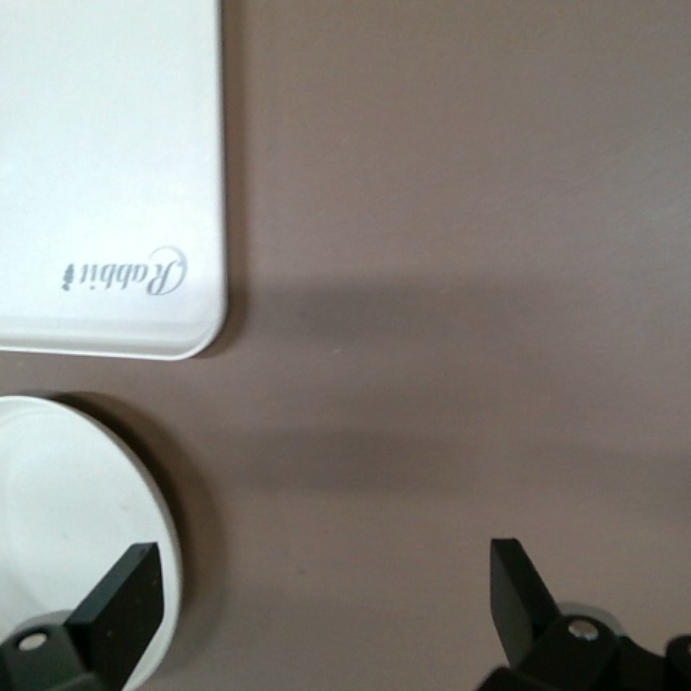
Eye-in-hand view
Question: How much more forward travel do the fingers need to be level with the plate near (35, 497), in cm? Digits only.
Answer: 19.3

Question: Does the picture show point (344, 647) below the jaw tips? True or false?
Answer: True.

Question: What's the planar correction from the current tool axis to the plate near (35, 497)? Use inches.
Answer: 7.9 to the left; 2.4 down

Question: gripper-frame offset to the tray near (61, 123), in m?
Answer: 0.159 to the left; 0.169 up; 0.172 forward

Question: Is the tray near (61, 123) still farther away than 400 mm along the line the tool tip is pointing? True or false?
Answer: False.

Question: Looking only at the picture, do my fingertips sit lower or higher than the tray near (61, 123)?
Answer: Lower.

